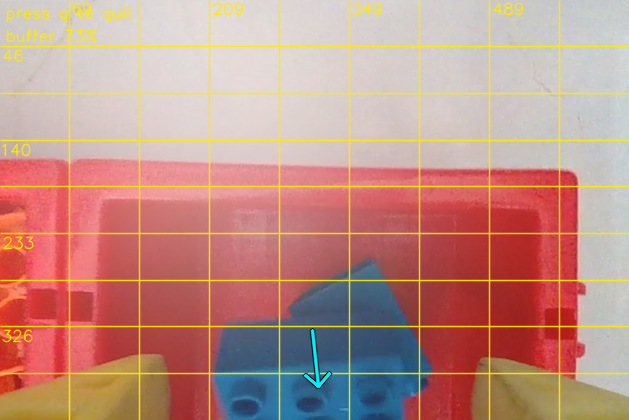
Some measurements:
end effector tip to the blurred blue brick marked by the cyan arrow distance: 3 cm.
